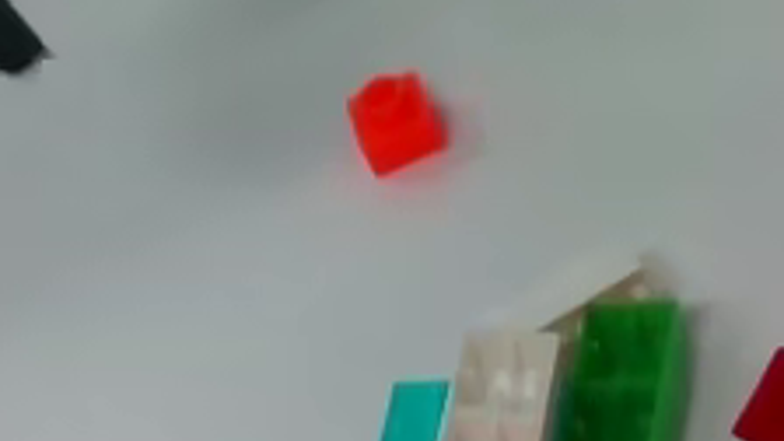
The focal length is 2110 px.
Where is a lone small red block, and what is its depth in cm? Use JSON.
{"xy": [393, 124], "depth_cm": 40.9}
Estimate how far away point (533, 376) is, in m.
0.33
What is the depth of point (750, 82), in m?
0.39
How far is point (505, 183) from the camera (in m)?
0.40
